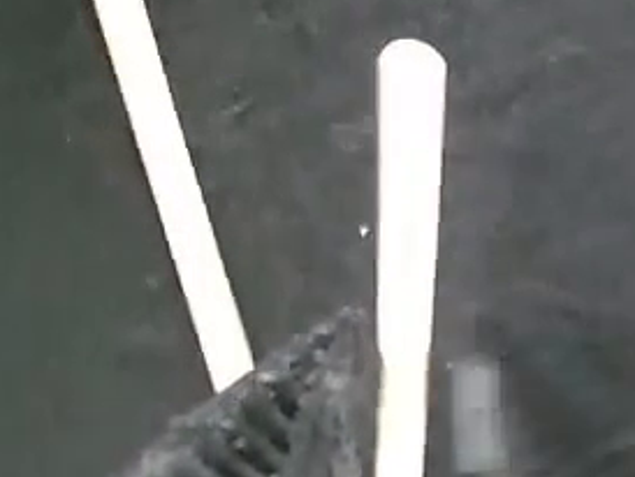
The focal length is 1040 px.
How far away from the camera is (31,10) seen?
142mm

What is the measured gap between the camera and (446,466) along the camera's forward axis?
15.8 centimetres

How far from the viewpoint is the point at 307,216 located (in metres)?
0.15

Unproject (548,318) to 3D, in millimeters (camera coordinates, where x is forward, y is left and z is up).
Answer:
(154, -34, -12)

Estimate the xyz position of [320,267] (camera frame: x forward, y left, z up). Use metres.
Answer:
(0.152, -0.001, -0.004)

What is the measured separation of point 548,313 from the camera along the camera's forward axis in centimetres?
15.3

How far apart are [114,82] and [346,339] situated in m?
0.05

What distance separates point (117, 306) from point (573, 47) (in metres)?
0.07

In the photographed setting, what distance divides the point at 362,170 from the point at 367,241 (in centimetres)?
1.0

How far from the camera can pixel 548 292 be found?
0.500 feet

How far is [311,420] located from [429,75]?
56 mm

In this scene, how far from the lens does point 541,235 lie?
5.92 inches

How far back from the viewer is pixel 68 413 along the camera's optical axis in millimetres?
157

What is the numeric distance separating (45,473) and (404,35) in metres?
0.08

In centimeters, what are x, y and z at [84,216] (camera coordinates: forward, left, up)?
(15.0, 3.1, 0.3)

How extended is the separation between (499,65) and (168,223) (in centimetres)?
5.1

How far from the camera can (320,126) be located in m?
0.15

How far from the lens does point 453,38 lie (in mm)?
143
